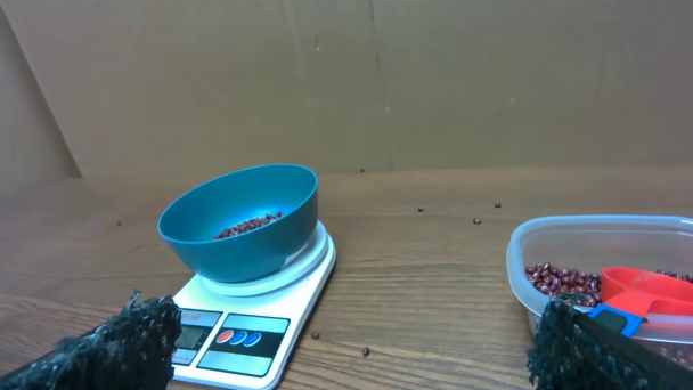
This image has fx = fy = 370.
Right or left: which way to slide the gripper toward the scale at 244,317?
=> left
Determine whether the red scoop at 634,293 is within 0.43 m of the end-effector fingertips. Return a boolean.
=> true
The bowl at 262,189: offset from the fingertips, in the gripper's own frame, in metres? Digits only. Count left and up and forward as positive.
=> +0.128, -0.131, +0.351
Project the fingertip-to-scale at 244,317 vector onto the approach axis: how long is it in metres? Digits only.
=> 0.189
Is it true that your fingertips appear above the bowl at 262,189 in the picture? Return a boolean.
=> false
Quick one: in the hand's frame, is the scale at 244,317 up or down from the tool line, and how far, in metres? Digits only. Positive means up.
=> -0.186
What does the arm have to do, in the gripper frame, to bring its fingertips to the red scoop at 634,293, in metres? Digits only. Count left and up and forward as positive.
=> -0.172, -0.089, +0.112
